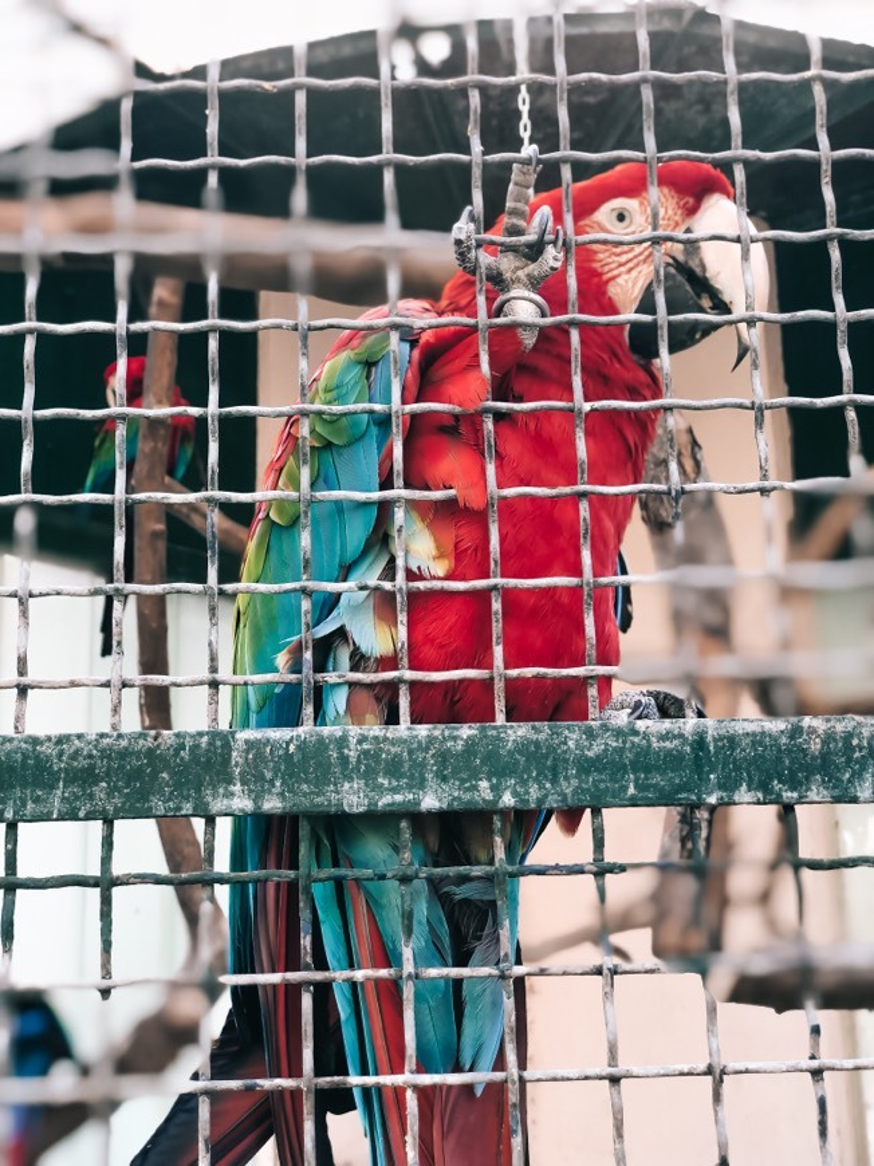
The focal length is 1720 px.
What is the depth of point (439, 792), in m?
1.10
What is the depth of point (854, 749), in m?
1.11
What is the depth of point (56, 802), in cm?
109.4
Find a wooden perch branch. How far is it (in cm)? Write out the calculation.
Position in the image: (154, 572)
Opposite edges: (154, 283), (192, 942)
Size in pixels = sqrt((192 - 154)**2 + (942 - 283)**2) = 660 px
True size ~ 72.8 cm
Distance = focal length * true size / size in pixels = 1720 * 72.8 / 660 = 189.7 cm
